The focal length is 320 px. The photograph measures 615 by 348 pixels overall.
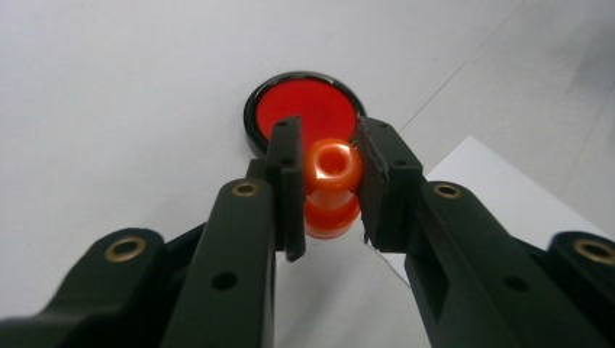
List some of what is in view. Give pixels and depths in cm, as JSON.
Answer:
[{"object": "orange stamp", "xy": [331, 186], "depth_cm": 9.7}]

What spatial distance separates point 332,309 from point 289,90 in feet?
0.390

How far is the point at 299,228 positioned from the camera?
8.5cm

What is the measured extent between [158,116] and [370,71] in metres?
0.139

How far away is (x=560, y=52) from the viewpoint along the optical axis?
9.91 inches

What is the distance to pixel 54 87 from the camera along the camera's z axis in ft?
0.597

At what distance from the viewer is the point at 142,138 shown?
17.0 cm

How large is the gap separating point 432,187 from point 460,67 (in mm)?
190

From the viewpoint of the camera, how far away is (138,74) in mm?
194

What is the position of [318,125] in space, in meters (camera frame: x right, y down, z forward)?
(0.006, -0.027, 0.172)

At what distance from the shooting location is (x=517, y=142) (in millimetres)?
196

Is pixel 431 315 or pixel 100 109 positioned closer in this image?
pixel 431 315

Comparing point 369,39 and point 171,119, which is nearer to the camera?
point 171,119

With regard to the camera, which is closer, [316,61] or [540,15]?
[316,61]

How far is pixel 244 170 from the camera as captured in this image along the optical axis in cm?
16.6

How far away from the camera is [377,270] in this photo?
14.5 centimetres

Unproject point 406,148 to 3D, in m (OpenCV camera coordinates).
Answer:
(0.028, -0.007, 0.090)

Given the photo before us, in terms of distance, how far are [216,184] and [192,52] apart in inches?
4.09
